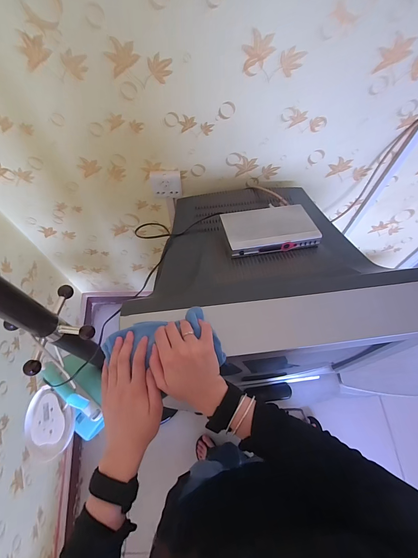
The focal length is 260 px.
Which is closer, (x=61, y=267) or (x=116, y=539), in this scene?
(x=116, y=539)

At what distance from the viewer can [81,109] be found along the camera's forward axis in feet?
1.986

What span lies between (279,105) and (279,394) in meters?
0.783

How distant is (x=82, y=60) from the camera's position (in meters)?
0.522

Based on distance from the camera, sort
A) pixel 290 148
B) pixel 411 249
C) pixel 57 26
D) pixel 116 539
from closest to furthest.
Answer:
pixel 116 539 → pixel 57 26 → pixel 290 148 → pixel 411 249

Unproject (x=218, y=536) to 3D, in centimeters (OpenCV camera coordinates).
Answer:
(1.5, 40.7, 41.7)

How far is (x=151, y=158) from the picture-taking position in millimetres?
715

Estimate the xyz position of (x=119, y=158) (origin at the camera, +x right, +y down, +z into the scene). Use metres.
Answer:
(-0.244, -0.329, 0.718)

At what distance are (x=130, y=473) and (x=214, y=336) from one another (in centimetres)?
20.1

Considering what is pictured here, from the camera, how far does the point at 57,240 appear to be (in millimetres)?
1021

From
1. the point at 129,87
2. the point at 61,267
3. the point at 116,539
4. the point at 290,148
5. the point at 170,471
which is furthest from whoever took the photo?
the point at 170,471

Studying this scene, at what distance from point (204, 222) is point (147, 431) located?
0.474 meters

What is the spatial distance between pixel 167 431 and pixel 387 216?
4.655 feet

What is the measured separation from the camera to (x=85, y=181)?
2.563ft

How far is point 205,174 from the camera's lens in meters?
0.762

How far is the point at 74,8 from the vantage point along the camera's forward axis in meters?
0.458

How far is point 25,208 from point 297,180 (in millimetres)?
880

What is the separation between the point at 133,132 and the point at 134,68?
0.138 metres

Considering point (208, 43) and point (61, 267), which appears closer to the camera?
point (208, 43)

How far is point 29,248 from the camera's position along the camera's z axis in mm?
1007

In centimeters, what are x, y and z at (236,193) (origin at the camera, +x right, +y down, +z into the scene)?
(7.7, -24.1, 74.2)

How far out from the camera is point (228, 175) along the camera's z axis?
76.8 cm

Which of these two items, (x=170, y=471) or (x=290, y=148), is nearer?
(x=290, y=148)
